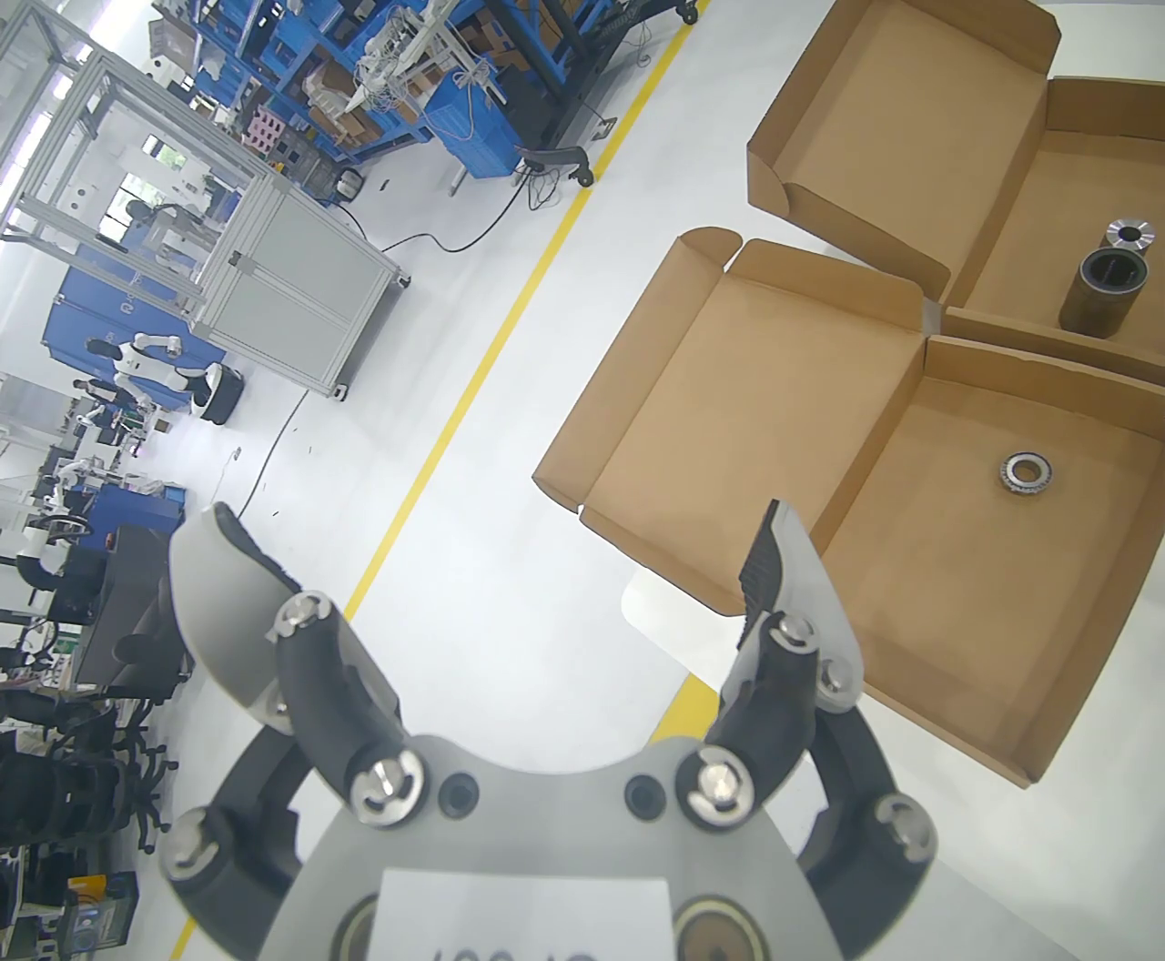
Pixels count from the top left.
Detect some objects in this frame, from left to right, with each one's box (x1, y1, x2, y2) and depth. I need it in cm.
blue cabinet: [79, 484, 184, 550]; 307.9 cm
blue metal shelf: [190, 0, 613, 166]; 275.1 cm
open cardboard box: [309, 60, 383, 147]; 338.5 cm
blue plastic bin: [420, 74, 519, 178]; 205.9 cm
open cardboard box: [534, 228, 1165, 784]; 36.3 cm
metal bearing ring: [1000, 451, 1053, 495]; 35.7 cm

